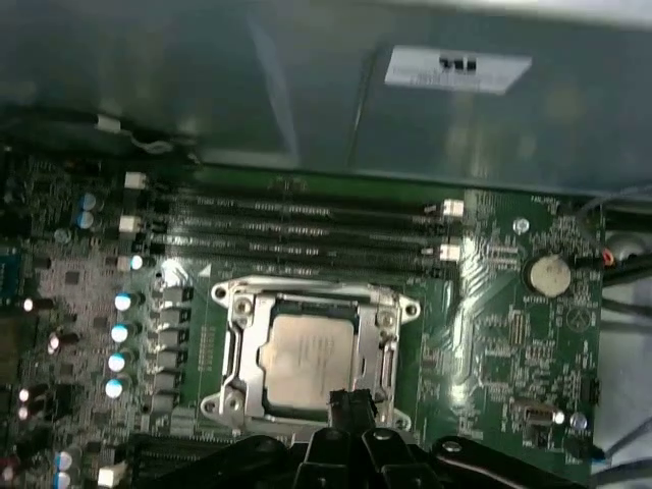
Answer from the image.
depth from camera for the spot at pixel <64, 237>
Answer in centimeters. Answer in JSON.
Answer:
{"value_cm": 19.7}
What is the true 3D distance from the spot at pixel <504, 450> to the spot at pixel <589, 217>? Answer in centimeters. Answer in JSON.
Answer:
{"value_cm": 12.4}
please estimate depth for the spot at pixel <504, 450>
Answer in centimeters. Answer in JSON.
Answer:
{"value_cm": 19.8}
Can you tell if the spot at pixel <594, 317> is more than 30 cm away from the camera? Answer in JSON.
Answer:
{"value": false}
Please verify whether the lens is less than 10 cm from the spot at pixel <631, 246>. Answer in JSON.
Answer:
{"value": false}
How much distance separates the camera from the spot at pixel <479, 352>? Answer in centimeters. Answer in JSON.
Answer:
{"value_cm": 19.9}
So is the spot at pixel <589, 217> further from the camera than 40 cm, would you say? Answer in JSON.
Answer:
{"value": false}
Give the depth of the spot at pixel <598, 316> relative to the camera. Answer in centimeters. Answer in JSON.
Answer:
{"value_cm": 20.1}
